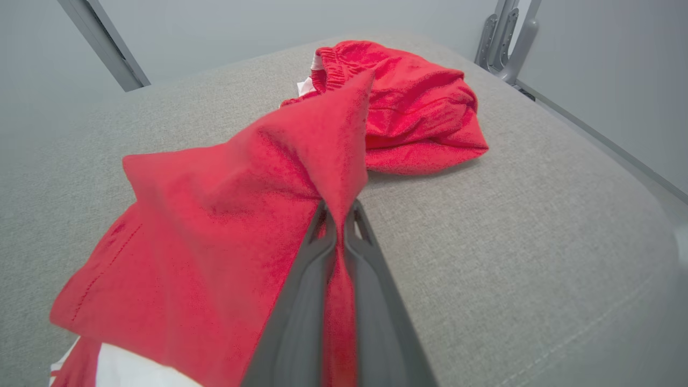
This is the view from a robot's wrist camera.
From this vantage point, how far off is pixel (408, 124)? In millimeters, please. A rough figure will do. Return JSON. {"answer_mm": 199}
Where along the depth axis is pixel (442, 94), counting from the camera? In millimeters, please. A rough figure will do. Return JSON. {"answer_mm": 211}
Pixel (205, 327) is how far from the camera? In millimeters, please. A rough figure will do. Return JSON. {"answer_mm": 141}
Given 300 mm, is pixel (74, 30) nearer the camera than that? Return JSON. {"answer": false}
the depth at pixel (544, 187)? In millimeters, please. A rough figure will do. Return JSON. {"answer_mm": 211}
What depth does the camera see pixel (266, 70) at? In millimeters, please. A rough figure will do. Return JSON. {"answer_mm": 359}
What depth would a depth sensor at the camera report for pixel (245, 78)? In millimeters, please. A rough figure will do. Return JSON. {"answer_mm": 348}
